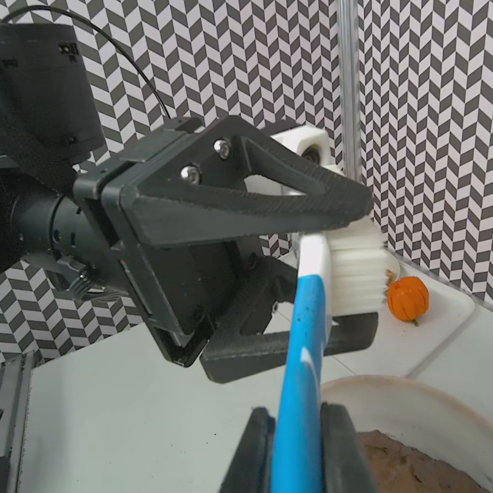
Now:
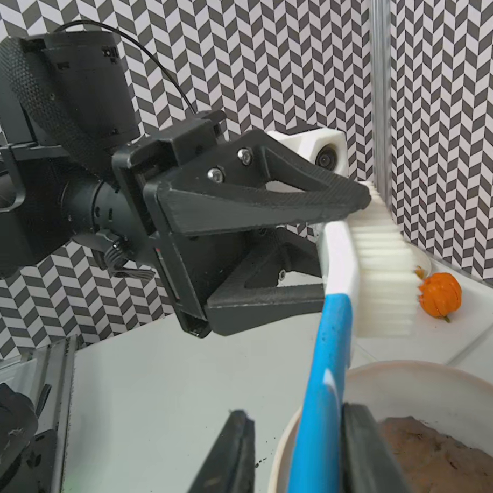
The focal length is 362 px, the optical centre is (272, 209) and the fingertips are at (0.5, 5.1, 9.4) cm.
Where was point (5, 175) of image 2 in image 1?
out of view
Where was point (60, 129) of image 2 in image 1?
[5, 138]
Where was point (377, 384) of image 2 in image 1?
[345, 397]
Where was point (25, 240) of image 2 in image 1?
out of view
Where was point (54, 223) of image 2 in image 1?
[2, 243]
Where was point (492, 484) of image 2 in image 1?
out of view
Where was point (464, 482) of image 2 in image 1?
out of view
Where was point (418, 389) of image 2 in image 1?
[384, 403]
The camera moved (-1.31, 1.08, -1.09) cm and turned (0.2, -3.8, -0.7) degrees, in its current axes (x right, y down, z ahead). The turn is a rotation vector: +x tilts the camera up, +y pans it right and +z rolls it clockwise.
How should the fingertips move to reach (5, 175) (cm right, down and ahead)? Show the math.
In image 1: out of view, so can't triangulate
Depth by eye ≈ 22.8 cm
Right of the camera ≈ -17.0 cm
Down from the camera ≈ -2.0 cm
Offset = (right, down, depth) - fingertips = (-17.0, -2.0, 22.8) - (0.5, 5.1, 9.4) = (-17.5, -7.1, 13.4) cm
Would closing now pinch that exact spot? no
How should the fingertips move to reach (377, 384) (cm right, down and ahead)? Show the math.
In image 1: (345, 397)
Lens distortion: small
Without the rotation = (345, 397) rotated by (-0.2, 3.8, 0.7) degrees = (368, 403)
Disparity in y = 403 - 384 = 19 px
Pixels from centre = 403 - 209 = 194 px
Depth = (focal length * move down - pixels from centre * move ahead) / disparity = (362 * 1.08 - 194 * (-1.09)) / 19 = (390.96 - (-211.46)) / 19 = 602.42 / 19 = 31.7 cm
Right of the camera ≈ 9.0 cm
Down from the camera ≈ 14.2 cm
Offset = (right, down, depth) - fingertips = (9.0, 14.2, 31.7) - (0.5, 5.1, 9.4) = (8.5, 9.1, 22.3) cm
Would closing now pinch that exact spot? no
